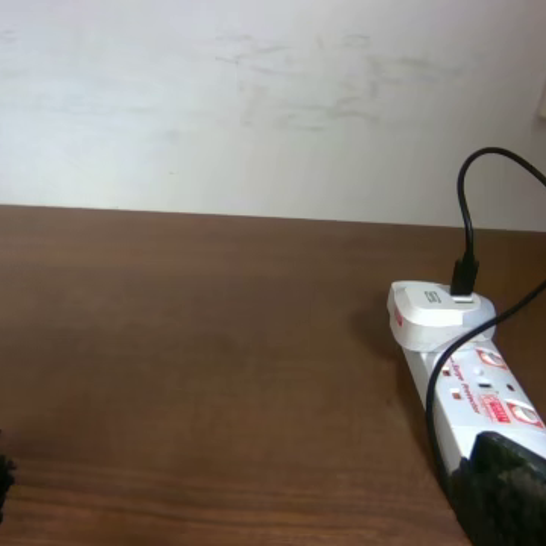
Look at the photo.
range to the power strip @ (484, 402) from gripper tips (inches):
10.8
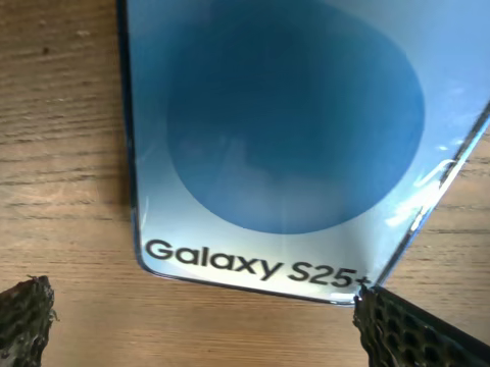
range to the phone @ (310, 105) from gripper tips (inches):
2.4
